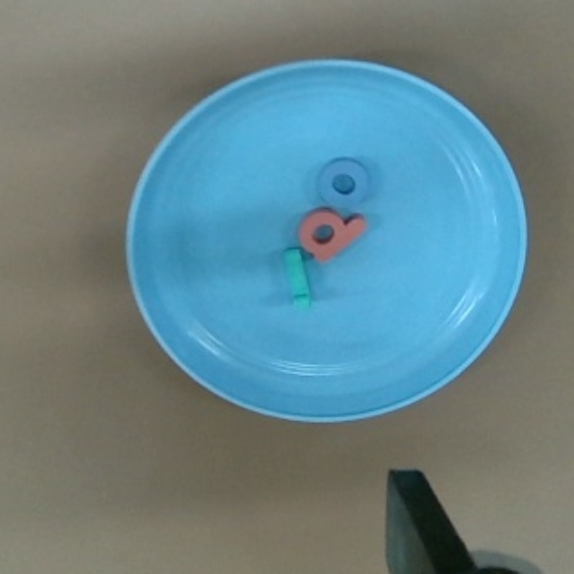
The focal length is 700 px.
Tell me how wide the blue plate is.
A) 64 cm
B) 35 cm
C) 116 cm
D) 19 cm
D

Estimate how far from the lens the blue plate is.
A) 37 cm
B) 17 cm
A

